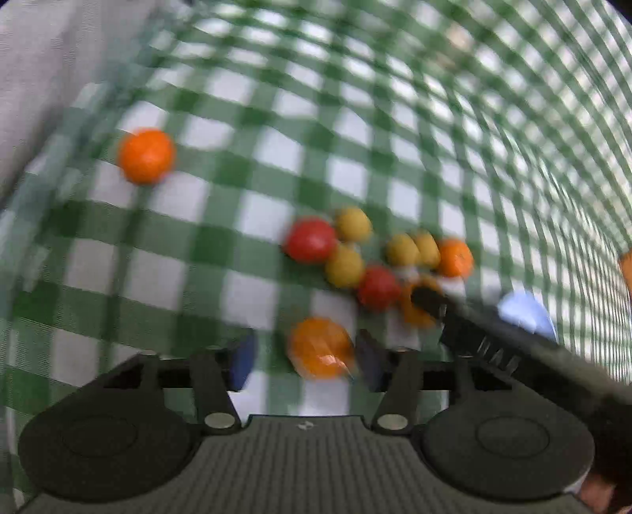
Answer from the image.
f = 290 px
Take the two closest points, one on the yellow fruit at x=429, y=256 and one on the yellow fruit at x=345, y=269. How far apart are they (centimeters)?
About 6.5 centimetres.
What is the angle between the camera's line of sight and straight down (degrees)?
About 29 degrees.
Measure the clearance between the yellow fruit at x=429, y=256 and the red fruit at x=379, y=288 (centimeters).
About 4.6 centimetres.
